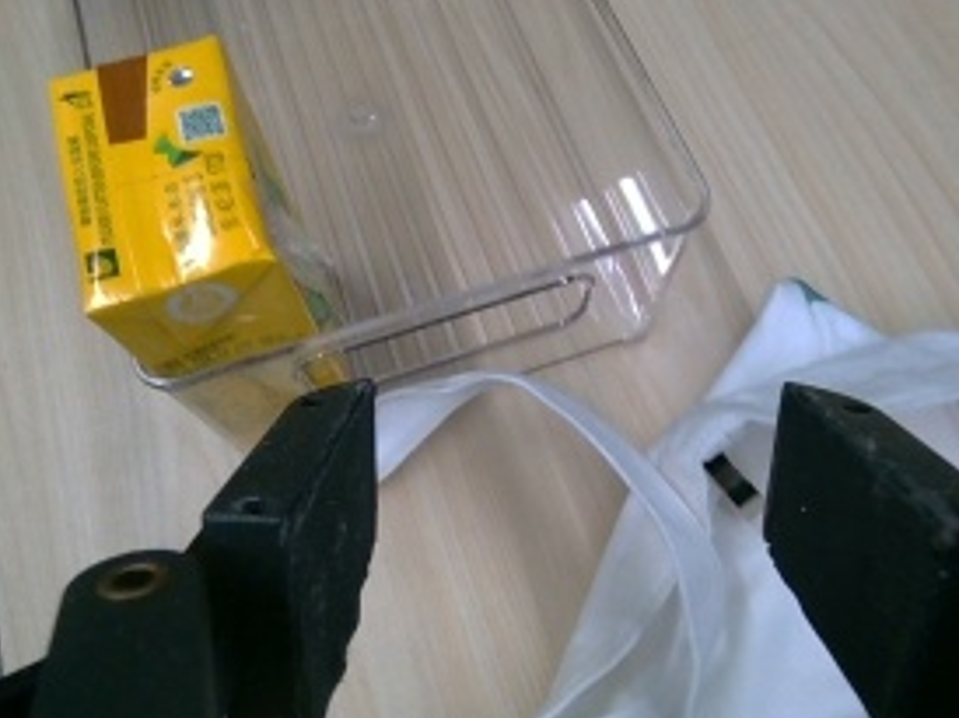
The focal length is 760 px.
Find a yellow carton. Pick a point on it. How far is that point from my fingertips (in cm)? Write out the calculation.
Where the fingertips would meet: pixel (559, 436), depth ≈ 11.2 cm
Yellow carton: pixel (194, 295), depth ≈ 15.7 cm
Ahead = object depth − fingertip depth = 15.7 − 11.2 = 4.5 cm
Right of the fingertips ≈ -7.2 cm
Down from the fingertips ≈ -2.6 cm
Straight-line distance = √(ahead² + right² + down²) = √(4.5² + (-7.2)² + (-2.6)²) = 8.9 cm
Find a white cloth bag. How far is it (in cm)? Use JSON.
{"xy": [666, 684], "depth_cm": 18.7}
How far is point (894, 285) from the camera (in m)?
0.275
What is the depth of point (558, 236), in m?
0.284
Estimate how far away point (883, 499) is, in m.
0.076
